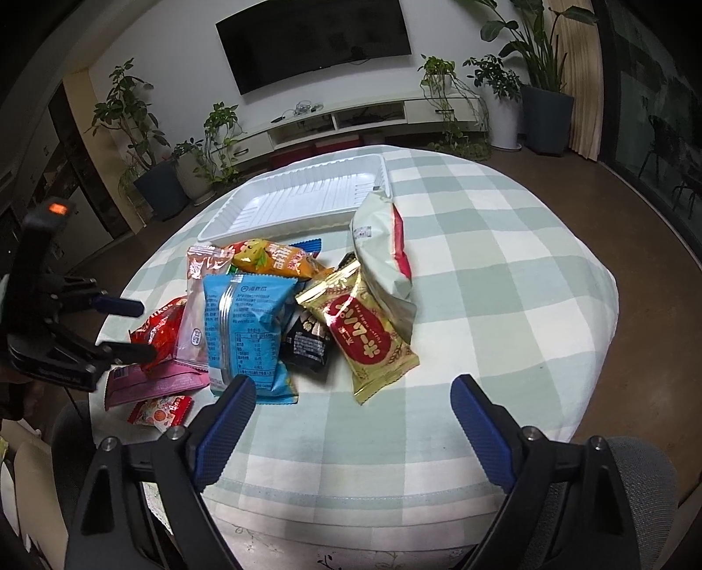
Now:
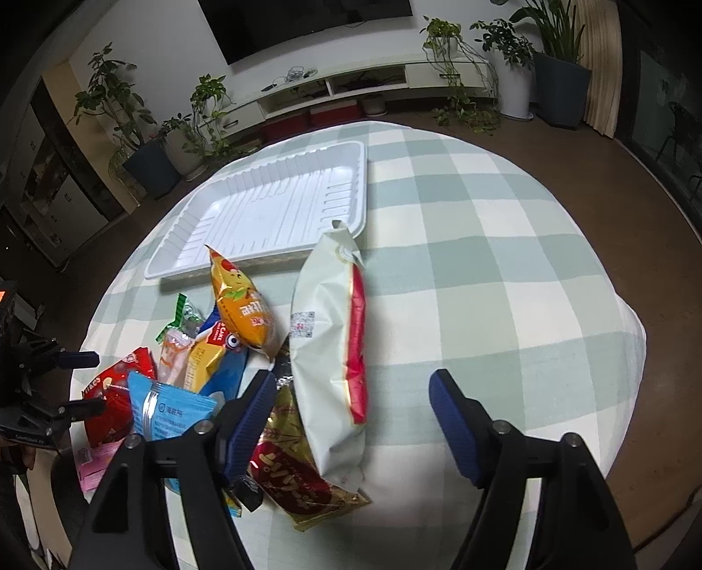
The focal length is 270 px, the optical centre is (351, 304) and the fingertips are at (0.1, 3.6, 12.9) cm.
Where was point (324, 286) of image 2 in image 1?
[375, 214]
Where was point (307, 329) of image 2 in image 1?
[367, 234]
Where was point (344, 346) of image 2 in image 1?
[391, 244]
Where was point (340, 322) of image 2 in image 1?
[388, 232]
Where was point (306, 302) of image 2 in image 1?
[364, 223]
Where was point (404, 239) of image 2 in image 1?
[417, 212]
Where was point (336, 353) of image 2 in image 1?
[387, 248]
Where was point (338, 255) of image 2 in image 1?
[382, 200]
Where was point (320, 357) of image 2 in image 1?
[377, 249]
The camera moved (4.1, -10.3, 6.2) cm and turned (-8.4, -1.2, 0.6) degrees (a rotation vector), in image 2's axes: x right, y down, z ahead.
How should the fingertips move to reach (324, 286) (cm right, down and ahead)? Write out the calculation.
Match in image 1: (375, 214)
Lens distortion: small
Without the rotation = (375, 214) rotated by (8.4, 1.2, -0.6) degrees = (381, 167)
Shift in y = 167 - 286 = -119 px
Pixels from centre = 167 - 304 = -137 px
Depth = (focal length × move down - pixels from centre × move ahead) / shift = (270 × (-10.3) - (-137) × 6.2) / (-119) = (-2781 - (-849.4)) / (-119) = -1931.6 / (-119) = 16.2 cm
Right of the camera = (x - centre x) × depth / focal length = (324 - 351) × 16.2 / 270 = -1.6 cm
Down from the camera = (y - centre y) × depth / focal length = (286 - 304) × 16.2 / 270 = -1.1 cm
Offset = (right, down, depth) - fingertips = (-1.6, -1.1, 16.2) - (0.1, 3.6, 12.9) = (-1.7, -4.7, 3.3) cm
Between the fingers? no
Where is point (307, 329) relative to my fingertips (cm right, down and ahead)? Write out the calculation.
Match in image 1: (367, 234)
Lens distortion: small
Without the rotation = (367, 234) rotated by (8.4, 1.2, -0.6) degrees = (373, 189)
Shift in y = 189 - 329 = -140 px
Pixels from centre = 189 - 304 = -115 px
Depth = (focal length × move down - pixels from centre × move ahead) / shift = (270 × (-10.3) - (-115) × 6.2) / (-140) = (-2781 - (-713)) / (-140) = -2068 / (-140) = 14.8 cm
Right of the camera = (x - centre x) × depth / focal length = (307 - 351) × 14.8 / 270 = -2.4 cm
Down from the camera = (y - centre y) × depth / focal length = (329 - 304) × 14.8 / 270 = 1.4 cm
Offset = (right, down, depth) - fingertips = (-2.4, 1.4, 14.8) - (0.1, 3.6, 12.9) = (-2.5, -2.2, 1.9) cm
Between the fingers? no
